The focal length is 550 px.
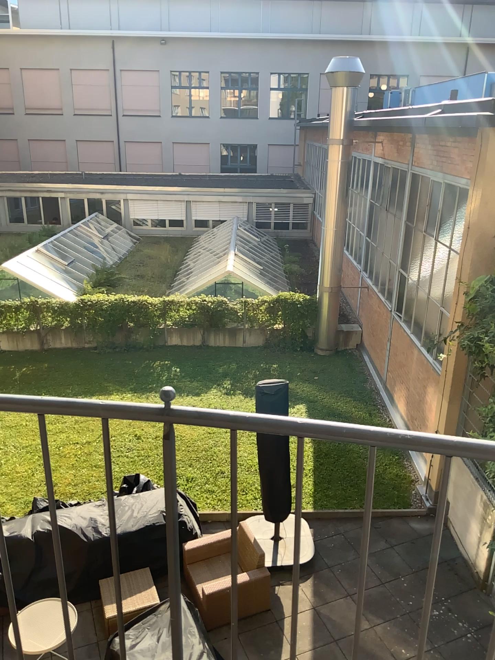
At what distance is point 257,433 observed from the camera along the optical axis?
101 cm

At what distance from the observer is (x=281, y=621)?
3.71 ft

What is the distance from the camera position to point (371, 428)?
3.13ft

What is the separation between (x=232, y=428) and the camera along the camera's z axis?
3.43ft

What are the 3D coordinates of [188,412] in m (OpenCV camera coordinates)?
(-0.11, 0.16, 1.02)

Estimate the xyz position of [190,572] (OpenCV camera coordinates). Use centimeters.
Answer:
(-12, 51, 115)

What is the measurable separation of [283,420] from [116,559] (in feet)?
1.62

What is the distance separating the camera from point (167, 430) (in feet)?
3.40

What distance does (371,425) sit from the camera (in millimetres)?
1605

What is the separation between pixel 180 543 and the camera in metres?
1.14

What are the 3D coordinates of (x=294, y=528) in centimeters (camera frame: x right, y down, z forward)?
(9, 39, 106)

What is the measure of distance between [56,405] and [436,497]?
727 mm

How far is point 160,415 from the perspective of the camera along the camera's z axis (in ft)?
3.35

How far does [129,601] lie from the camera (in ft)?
3.86
